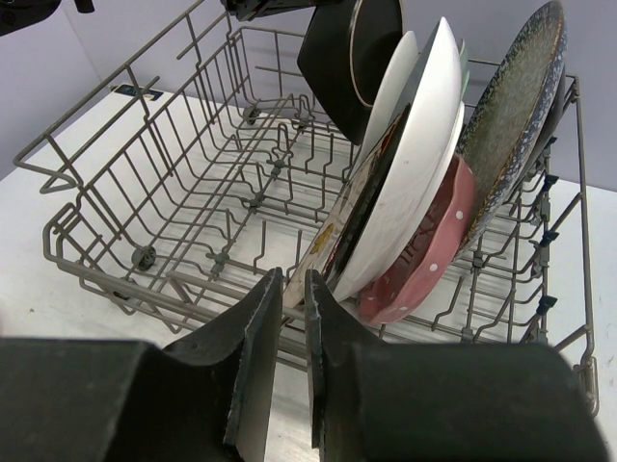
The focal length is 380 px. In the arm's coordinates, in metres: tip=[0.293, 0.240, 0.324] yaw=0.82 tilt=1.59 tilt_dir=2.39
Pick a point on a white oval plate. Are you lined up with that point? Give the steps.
White oval plate: at (431, 90)
Going straight down, the gripper lands at: (320, 443)
Error right in the image ≈ 0.072 m
Error up in the image ≈ 0.106 m
Image right, in the arm's axes = (cos(yaw), sin(yaw)) = (cos(0.82), sin(0.82)) = (0.682, 0.731)
Image up, in the arm's axes = (-sin(yaw), cos(yaw)) = (-0.731, 0.682)
Move = error right × image right + error up × image up = 0.072 × (0.682, 0.731) + 0.106 × (-0.731, 0.682) = (-0.028, 0.125) m
Target = tip + move = (0.293, 0.240) + (-0.028, 0.125) = (0.265, 0.365) m
Length of the move = √((-0.028)² + 0.125²) = 0.128 m
Lined up (within 0.02 m)? 0.128 ≥ 0.02, so no
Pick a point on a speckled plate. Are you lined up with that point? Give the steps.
Speckled plate: at (499, 135)
Going straight down, the gripper lands at: (320, 443)
Error right in the image ≈ 0.189 m
Error up in the image ≈ 0.236 m
Image right, in the arm's axes = (cos(yaw), sin(yaw)) = (cos(0.82), sin(0.82)) = (0.682, 0.731)
Image up, in the arm's axes = (-sin(yaw), cos(yaw)) = (-0.731, 0.682)
Move = error right × image right + error up × image up = 0.189 × (0.682, 0.731) + 0.236 × (-0.731, 0.682) = (-0.044, 0.299) m
Target = tip + move = (0.293, 0.240) + (-0.044, 0.299) = (0.249, 0.539) m
Length of the move = √((-0.044)² + 0.299²) = 0.302 m
Lined up (within 0.02 m)? 0.302 ≥ 0.02, so no
